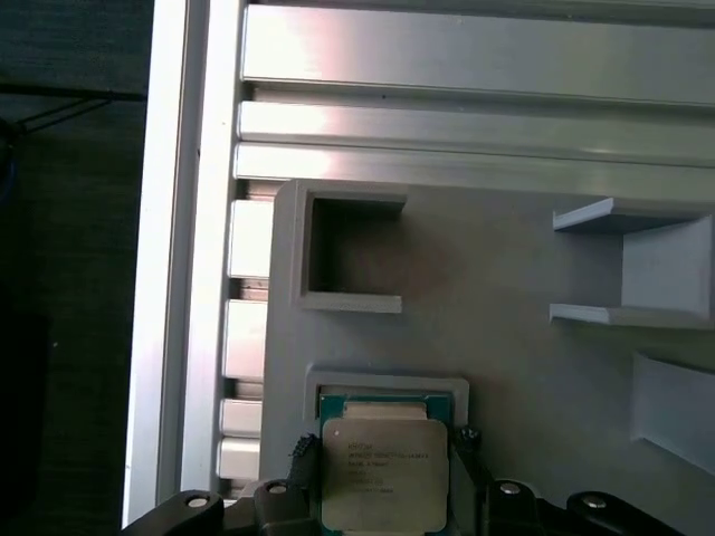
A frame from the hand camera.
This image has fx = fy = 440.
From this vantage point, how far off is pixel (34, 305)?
101.3 cm
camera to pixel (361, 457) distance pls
15.1 cm
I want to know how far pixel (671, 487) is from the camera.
16.8 cm
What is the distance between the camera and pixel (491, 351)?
16.8 cm
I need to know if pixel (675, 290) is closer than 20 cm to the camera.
Yes
